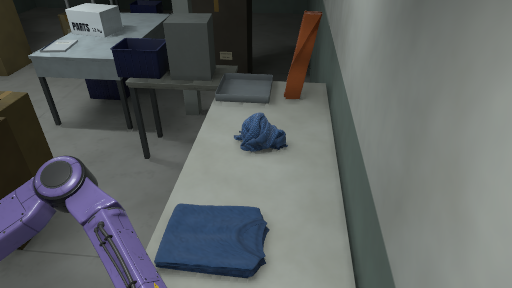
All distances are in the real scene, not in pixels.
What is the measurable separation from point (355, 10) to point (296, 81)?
27.70 inches

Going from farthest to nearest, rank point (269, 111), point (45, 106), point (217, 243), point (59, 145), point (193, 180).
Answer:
point (45, 106)
point (59, 145)
point (269, 111)
point (193, 180)
point (217, 243)

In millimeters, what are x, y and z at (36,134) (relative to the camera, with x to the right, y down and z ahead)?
(-1510, -65, 2418)

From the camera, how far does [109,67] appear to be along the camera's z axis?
3051 millimetres

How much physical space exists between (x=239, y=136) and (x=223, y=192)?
39.0 centimetres

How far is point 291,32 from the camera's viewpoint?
6.050m

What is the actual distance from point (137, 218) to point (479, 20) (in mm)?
2348

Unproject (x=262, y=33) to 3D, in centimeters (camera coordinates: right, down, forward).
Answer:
(11.1, -188.7, 600.3)

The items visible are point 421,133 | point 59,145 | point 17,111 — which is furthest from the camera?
point 59,145

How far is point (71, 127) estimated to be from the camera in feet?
11.256

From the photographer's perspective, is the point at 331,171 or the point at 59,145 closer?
the point at 331,171

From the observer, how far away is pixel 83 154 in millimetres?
3054

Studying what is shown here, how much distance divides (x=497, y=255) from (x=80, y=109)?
3994 mm

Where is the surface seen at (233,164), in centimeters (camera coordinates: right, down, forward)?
(-10.3, 9.4, 161.0)

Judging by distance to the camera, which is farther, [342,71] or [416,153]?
[342,71]

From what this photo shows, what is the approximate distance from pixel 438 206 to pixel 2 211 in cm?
74.9

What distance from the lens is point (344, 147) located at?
59.55 inches

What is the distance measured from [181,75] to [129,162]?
91.4 cm

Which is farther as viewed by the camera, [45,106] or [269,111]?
[45,106]

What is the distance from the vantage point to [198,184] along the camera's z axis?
1.494 metres

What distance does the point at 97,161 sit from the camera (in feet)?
9.741

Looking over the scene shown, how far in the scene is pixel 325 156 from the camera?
1.662 meters

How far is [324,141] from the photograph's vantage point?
1.769 m
